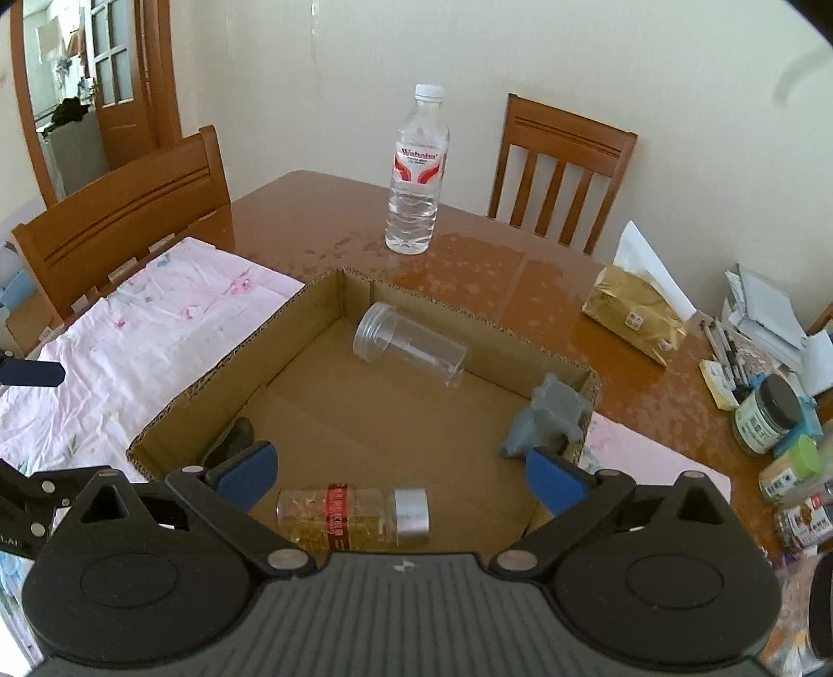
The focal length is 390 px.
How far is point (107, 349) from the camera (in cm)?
34.7
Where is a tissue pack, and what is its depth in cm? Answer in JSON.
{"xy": [623, 302], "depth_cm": 39.7}
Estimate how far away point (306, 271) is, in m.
0.46
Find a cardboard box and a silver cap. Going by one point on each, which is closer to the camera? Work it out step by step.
Cardboard box: at (339, 417), depth ≈ 31.2 cm
Silver cap: at (412, 501), depth ≈ 22.1 cm
Depths: 22.1 < 31.2
Answer: silver cap
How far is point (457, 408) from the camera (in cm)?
32.6
